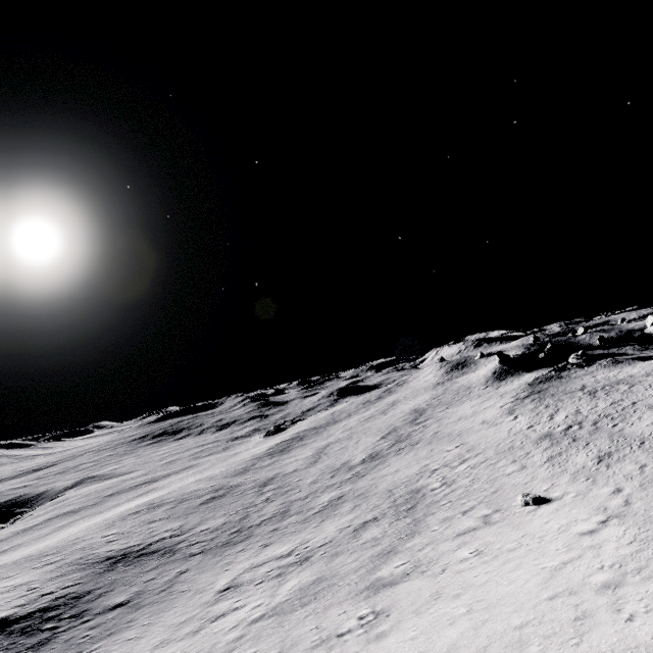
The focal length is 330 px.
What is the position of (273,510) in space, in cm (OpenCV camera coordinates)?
(-565, 1980, 3509)

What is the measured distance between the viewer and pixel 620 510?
607 inches

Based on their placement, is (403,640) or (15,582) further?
(15,582)

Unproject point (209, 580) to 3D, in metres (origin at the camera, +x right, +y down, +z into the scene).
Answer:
(-8.47, 18.38, 23.67)

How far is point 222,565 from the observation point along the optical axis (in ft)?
83.3

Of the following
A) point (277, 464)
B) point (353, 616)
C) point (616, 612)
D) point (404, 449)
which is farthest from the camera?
point (277, 464)

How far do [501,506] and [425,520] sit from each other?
5.14 metres

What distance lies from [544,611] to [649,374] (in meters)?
41.5

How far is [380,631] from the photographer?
12.4 meters

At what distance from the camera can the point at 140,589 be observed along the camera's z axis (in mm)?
24500

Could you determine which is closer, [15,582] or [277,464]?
[15,582]

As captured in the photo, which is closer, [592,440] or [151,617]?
[151,617]

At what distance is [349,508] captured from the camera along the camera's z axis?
99.9ft

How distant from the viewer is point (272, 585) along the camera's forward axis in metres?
20.6

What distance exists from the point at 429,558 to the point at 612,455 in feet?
47.7

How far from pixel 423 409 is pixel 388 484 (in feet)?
107

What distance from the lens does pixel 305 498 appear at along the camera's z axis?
36.5 meters

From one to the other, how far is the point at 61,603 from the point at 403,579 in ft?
85.7

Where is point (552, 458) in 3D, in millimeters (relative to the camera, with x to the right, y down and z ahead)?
(17164, 10035, 24797)

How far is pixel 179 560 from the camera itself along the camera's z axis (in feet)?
91.8

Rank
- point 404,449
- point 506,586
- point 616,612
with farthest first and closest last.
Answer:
point 404,449 → point 506,586 → point 616,612

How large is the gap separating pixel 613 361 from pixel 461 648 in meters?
56.4

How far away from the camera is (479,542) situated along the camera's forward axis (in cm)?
1725
